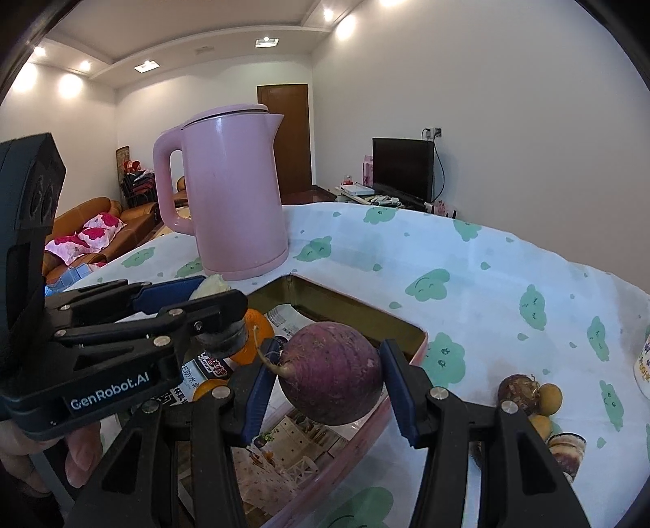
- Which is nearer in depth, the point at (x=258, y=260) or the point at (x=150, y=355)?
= point at (x=150, y=355)
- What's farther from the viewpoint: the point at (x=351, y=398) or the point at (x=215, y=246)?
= point at (x=215, y=246)
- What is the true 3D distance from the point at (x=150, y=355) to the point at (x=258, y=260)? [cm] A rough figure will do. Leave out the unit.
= 27
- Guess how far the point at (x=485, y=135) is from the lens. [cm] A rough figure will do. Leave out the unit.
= 106
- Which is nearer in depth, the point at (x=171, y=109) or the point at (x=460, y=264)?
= point at (x=460, y=264)
